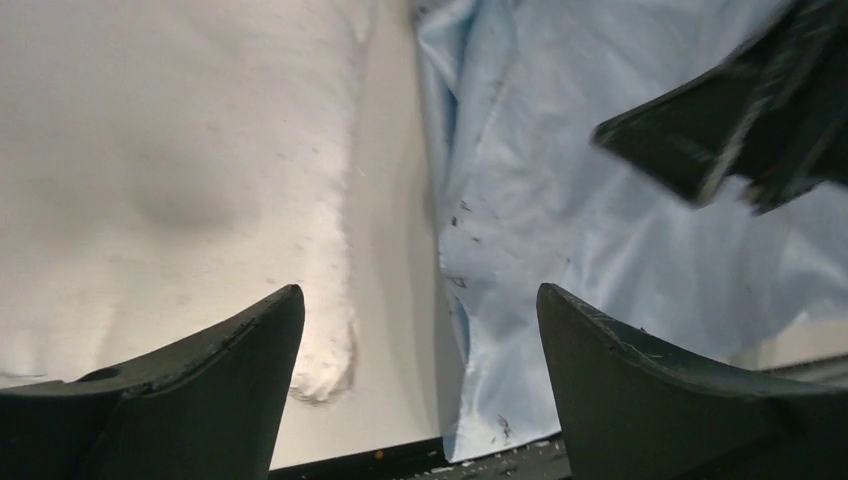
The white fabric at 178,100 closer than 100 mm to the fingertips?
no
